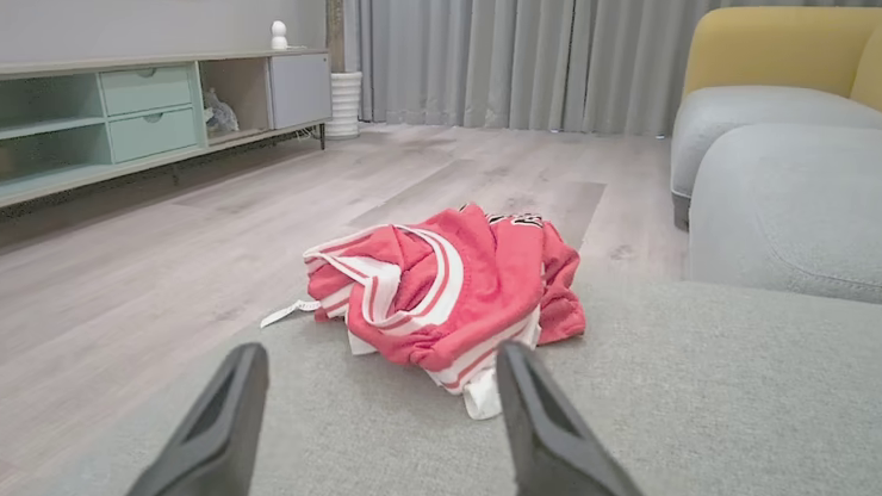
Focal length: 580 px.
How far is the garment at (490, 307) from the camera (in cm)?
38.2
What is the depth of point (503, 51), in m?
3.540
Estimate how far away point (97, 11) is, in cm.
213.3
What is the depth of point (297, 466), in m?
0.286
